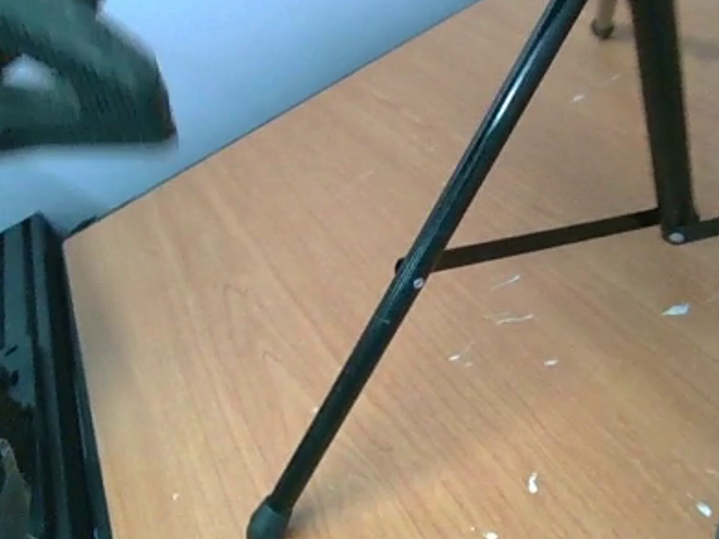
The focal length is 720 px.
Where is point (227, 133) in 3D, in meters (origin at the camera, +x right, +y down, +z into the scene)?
(-0.140, -0.145, 0.759)

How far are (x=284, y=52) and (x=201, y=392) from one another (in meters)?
0.410

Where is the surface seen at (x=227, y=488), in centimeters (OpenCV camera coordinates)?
(-7.3, 12.0, 40.3)

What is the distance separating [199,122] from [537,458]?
0.529 metres

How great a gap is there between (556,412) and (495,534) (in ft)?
0.221

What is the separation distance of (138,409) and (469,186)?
28.6 cm

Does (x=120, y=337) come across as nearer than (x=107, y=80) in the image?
No

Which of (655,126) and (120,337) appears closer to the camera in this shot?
(655,126)

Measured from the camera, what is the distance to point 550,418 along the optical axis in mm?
359

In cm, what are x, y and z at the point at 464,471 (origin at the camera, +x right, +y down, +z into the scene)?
(5.1, 9.8, 35.5)

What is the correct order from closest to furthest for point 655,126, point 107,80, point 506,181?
point 107,80
point 655,126
point 506,181

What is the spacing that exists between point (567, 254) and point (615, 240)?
0.029m

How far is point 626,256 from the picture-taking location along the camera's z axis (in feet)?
1.351

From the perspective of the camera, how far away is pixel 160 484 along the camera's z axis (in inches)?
16.58

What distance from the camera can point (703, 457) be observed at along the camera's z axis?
31.7 cm

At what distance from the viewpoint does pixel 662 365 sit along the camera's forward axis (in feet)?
1.167

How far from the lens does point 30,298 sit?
1.993 feet

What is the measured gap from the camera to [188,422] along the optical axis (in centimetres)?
44.8

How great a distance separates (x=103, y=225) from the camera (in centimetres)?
66.5

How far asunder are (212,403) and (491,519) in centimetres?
19.5

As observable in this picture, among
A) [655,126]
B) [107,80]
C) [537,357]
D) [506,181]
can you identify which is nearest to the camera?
[107,80]

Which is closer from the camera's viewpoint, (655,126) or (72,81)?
(72,81)

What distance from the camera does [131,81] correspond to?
105 mm
